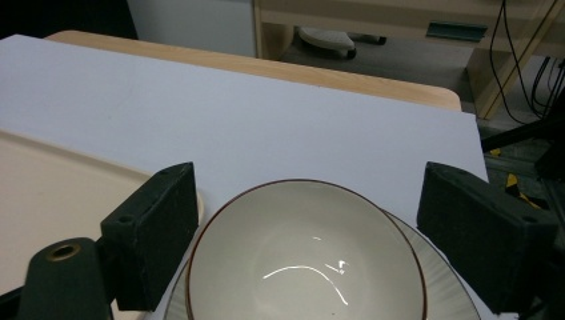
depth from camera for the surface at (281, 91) 15.7 inches
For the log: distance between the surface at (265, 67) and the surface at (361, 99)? 7.3 inches
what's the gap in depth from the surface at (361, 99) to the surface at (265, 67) 4.2 inches
